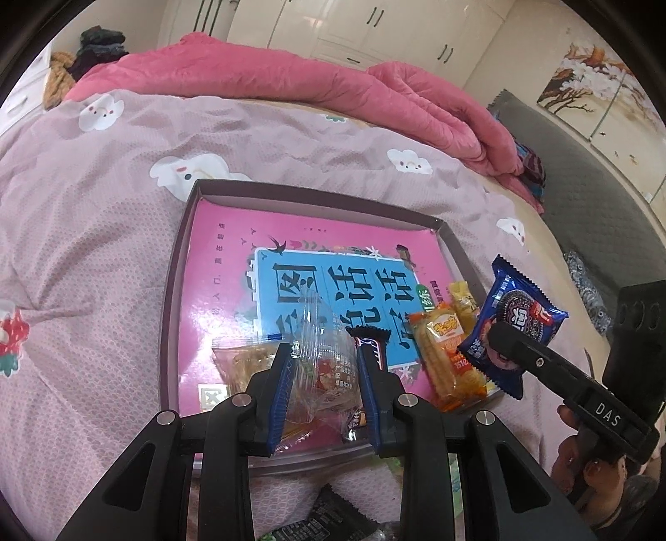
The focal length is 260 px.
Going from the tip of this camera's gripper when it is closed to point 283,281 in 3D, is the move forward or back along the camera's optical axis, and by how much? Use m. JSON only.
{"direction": "forward", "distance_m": 0.076}

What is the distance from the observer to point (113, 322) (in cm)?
13.1

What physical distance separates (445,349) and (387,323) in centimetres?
5.6

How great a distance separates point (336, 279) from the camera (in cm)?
22.7

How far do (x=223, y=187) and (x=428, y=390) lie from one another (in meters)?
0.257

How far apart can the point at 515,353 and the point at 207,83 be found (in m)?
0.643

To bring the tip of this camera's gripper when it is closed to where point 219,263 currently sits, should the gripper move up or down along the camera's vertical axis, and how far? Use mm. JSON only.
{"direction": "up", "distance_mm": 52}

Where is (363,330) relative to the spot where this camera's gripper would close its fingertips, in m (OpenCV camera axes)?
(0.027, -0.001, 0.058)

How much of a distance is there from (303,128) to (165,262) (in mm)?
314

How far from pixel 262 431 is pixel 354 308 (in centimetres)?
15.6

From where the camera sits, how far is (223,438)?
0.195 feet

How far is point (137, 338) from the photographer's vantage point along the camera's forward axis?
13.4cm

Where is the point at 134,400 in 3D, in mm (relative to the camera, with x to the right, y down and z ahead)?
(-118, 71, 112)

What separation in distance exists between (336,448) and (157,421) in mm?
110

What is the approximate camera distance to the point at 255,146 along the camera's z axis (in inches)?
11.65

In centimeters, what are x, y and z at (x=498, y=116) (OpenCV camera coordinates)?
(109.0, -107.9, 110.2)

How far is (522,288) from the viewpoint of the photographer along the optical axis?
0.433ft

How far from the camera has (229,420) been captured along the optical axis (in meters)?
0.067

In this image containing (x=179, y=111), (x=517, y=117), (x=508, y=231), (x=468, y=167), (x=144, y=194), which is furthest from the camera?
(x=517, y=117)

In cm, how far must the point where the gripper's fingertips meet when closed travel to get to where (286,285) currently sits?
8.9

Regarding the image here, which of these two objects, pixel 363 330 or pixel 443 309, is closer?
pixel 363 330

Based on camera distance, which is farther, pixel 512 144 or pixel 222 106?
pixel 512 144

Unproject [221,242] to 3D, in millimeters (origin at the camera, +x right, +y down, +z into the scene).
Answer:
(-90, -36, 202)

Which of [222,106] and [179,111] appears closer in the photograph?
[179,111]

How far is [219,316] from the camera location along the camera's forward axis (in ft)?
0.555

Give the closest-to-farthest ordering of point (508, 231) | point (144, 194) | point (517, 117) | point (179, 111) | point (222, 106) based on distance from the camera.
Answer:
point (144, 194)
point (179, 111)
point (222, 106)
point (508, 231)
point (517, 117)

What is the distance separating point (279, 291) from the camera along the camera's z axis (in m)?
0.200
